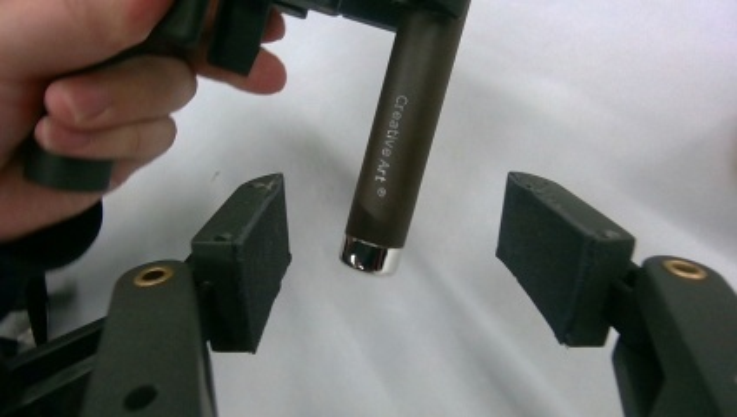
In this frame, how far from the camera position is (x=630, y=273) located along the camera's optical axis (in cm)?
7.3

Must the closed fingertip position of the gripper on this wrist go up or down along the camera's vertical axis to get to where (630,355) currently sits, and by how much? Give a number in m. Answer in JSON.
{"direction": "down", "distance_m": 0.021}

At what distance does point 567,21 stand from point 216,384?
0.951 feet

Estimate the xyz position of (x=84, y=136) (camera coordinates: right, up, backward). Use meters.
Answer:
(-0.088, 0.022, -0.116)

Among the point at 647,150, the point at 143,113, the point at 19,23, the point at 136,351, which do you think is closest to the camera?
the point at 136,351

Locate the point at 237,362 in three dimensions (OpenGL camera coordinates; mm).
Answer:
(-61, -72, -175)

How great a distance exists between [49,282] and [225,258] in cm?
24.9

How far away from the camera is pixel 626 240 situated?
7.0cm

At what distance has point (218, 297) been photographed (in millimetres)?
74

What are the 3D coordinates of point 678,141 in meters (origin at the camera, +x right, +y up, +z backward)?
(0.144, 0.031, -0.173)

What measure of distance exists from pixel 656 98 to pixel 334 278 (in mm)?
186

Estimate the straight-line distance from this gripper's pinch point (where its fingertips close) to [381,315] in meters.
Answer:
0.07

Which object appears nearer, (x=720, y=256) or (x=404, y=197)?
(x=404, y=197)

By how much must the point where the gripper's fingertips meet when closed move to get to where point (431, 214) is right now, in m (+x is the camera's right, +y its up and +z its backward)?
(0.023, 0.003, -0.077)

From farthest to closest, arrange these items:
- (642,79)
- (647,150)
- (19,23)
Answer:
1. (642,79)
2. (647,150)
3. (19,23)

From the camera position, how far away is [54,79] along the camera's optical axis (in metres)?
0.11

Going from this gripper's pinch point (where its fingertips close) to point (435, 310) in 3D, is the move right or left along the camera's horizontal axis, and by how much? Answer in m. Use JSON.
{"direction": "right", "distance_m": 0.020}

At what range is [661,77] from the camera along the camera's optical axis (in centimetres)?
19.6

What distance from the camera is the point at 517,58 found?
0.769 feet

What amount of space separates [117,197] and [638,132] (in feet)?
1.07

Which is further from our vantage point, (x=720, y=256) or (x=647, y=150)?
(x=647, y=150)

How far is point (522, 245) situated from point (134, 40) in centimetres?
12.1

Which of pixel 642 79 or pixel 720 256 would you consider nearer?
pixel 720 256

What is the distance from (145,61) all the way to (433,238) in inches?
5.33

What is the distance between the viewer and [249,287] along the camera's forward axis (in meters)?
0.08

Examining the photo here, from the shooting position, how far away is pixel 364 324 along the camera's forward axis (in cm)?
16.8

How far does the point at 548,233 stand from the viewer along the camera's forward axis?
85mm
